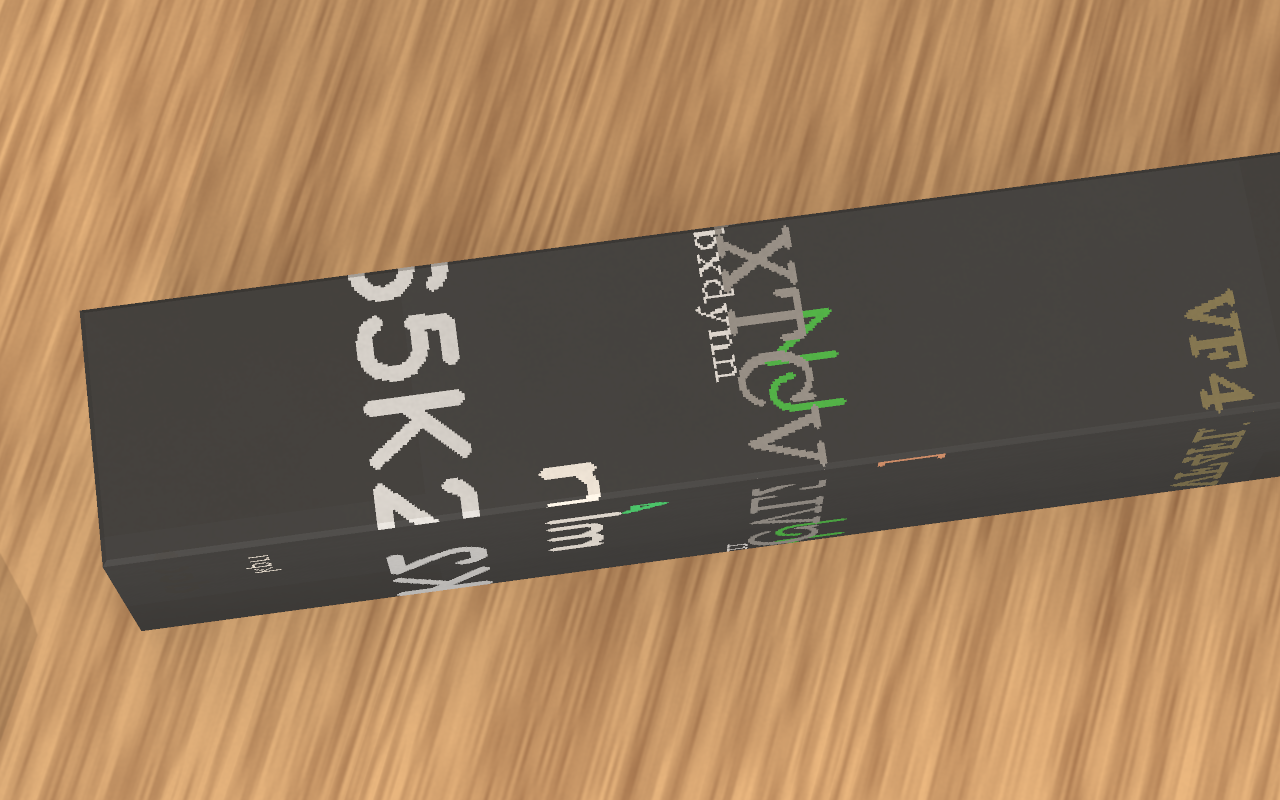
**Quick check: how far is pixel column 5, row 759 from pixel column 840, row 658 (cm)? Answer in JSON.**
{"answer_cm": 13.7}

**i need the depth for pixel column 658, row 420
[cm] Answer in JSON.**
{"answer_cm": 50.6}

**Pixel column 932, row 535 — depth (cm)? Answer in JSON.**
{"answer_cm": 54.2}

**From where this photo was taken, how far away is pixel column 5, row 759 (cm)? Answer in JSON.**
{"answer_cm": 53.1}

**How far off is pixel column 1152, row 762 from whoever took this picture (cm)? Answer in JSON.**
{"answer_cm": 52.9}

**Is the separation between pixel column 840, row 658 and the camera under 23 centimetres? Answer in JSON.**
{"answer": false}

**Can you estimate how far pixel column 514, row 102 is from pixel column 1152, row 762 (cm)? Answer in JSON.**
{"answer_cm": 15.6}

**What depth would a depth sensor at the camera report for pixel column 1226, row 693 (cm)? Answer in JSON.**
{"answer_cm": 53.3}

